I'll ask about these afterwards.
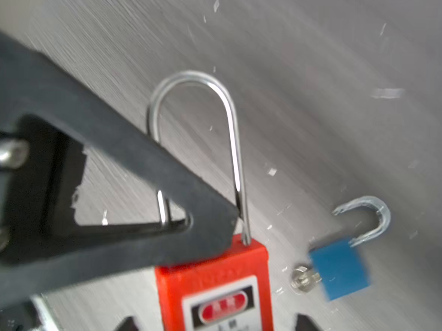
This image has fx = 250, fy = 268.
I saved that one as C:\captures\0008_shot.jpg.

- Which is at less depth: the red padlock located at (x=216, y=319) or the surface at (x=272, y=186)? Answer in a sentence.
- The red padlock located at (x=216, y=319) is closer.
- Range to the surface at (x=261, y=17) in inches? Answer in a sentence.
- It's 10.4 inches away.
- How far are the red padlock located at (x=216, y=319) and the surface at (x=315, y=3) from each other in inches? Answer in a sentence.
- It's about 10.9 inches.
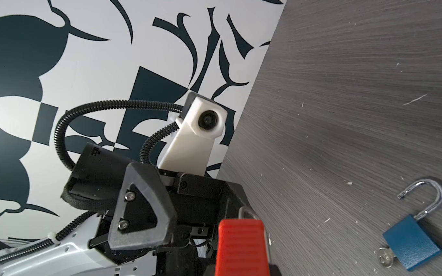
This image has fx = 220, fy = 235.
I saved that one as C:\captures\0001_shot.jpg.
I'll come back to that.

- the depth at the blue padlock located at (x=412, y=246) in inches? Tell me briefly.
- Maybe 7.1 inches.
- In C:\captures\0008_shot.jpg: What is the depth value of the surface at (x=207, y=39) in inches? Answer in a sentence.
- It's 10.8 inches away.
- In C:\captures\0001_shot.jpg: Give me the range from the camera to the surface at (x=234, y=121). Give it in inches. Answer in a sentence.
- The depth is 28.3 inches.
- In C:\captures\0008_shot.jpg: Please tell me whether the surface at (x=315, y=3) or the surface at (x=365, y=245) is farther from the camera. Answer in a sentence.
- The surface at (x=315, y=3) is further away.
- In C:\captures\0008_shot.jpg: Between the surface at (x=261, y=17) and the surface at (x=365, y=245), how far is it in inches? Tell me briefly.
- Best guess: 8.8 inches.
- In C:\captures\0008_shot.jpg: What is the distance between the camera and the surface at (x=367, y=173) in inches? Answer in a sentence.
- It's about 8.5 inches away.
